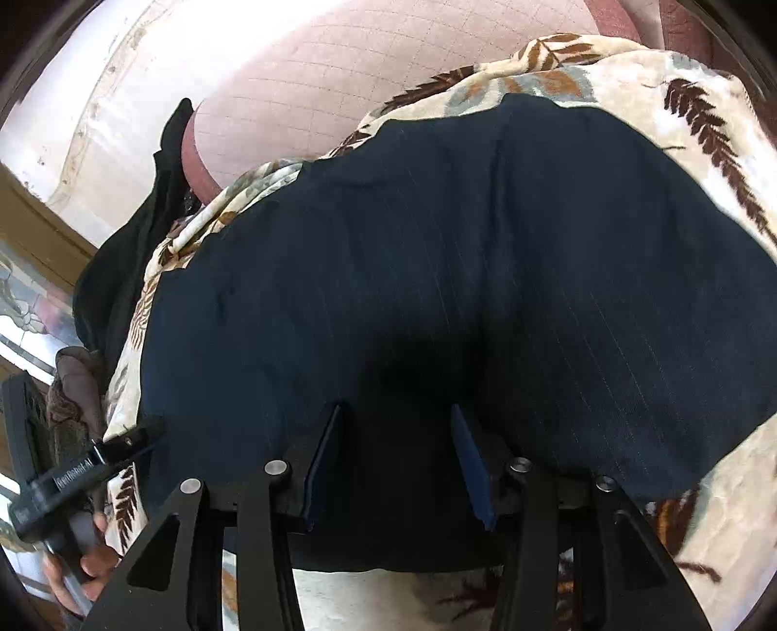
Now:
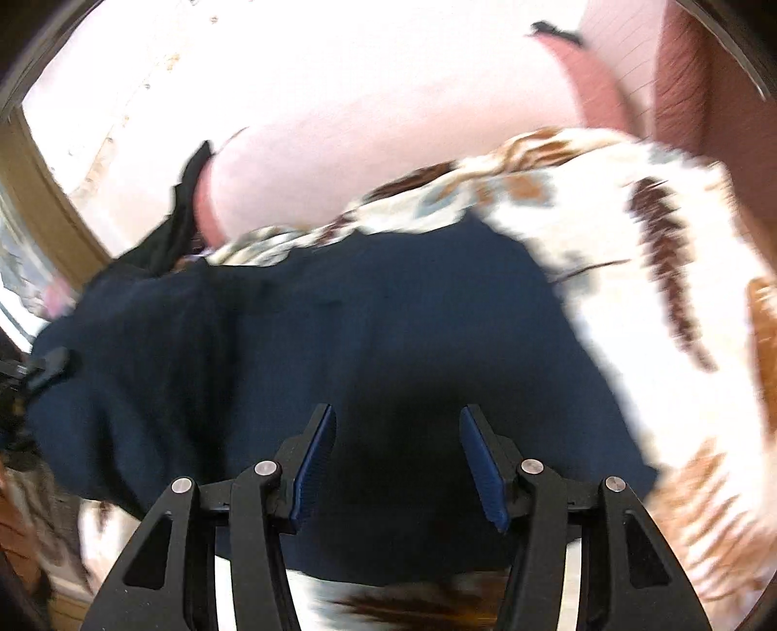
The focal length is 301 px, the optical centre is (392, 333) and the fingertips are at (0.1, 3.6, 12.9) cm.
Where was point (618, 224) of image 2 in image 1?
[662, 118]
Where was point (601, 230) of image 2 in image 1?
[648, 121]
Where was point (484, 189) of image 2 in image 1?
[515, 85]
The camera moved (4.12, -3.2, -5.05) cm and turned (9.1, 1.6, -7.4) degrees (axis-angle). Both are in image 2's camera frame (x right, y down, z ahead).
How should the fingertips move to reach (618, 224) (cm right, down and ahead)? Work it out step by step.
In image 1: (662, 118)
Lens distortion: too large to triangulate
Depth by eye ≈ 19.8 cm
Right of the camera ≈ 20.1 cm
Down from the camera ≈ -9.7 cm
Offset = (right, down, depth) − fingertips = (20.1, -9.7, 19.8) − (0.1, 3.6, 12.9) = (20.0, -13.3, 6.9) cm
Would the fingertips close on that exact spot? no
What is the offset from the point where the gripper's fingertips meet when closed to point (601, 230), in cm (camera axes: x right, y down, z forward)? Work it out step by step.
In image 1: (648, 121)
Lens distortion: too large to triangulate
Depth by eye ≈ 20.4 cm
Right of the camera ≈ 18.2 cm
Down from the camera ≈ -9.0 cm
Offset = (right, down, depth) − fingertips = (18.2, -9.0, 20.4) − (0.1, 3.6, 12.9) = (18.1, -12.6, 7.5) cm
Would the fingertips close on that exact spot? no
